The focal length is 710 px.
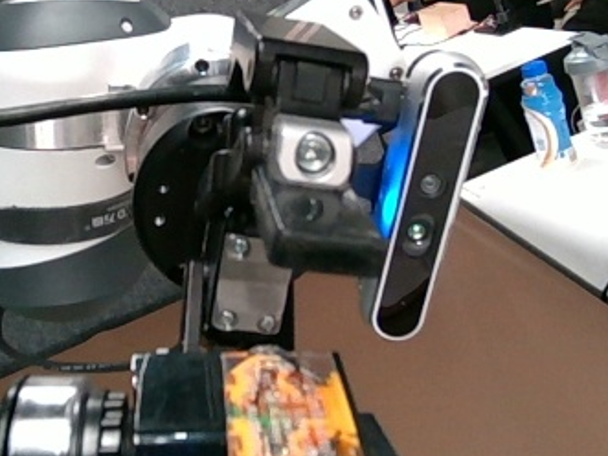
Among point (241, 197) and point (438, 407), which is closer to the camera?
point (241, 197)

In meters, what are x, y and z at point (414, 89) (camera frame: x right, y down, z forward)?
(0.035, -0.045, 0.229)

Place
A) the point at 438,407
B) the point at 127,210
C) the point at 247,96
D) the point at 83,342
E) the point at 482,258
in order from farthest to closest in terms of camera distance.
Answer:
the point at 83,342
the point at 482,258
the point at 438,407
the point at 127,210
the point at 247,96

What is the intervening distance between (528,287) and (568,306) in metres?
0.08

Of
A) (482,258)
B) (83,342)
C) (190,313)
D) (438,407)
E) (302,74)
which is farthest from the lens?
(83,342)

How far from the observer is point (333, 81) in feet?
0.67

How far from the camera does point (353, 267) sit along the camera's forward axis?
0.18m

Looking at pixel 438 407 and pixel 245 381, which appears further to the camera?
pixel 438 407

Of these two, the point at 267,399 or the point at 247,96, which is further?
the point at 247,96

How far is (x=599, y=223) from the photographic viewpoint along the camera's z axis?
1.10m

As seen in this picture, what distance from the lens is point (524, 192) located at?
128.0 cm

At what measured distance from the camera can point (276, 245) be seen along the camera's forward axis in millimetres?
174

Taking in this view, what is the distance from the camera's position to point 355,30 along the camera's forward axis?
0.26m

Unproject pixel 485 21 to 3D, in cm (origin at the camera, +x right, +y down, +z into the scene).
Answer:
(63.7, -73.2, 252.7)

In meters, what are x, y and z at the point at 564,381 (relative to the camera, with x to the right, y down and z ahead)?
(0.288, 0.169, 0.830)

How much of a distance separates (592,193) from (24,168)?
106.0cm

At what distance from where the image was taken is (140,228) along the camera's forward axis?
265mm

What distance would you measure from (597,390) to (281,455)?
0.76 m

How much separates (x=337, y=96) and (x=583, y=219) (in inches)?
39.91

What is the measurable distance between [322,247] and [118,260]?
0.642ft

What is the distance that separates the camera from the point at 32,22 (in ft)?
0.96

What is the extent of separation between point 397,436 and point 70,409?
2.466 feet

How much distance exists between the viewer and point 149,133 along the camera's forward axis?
0.27m
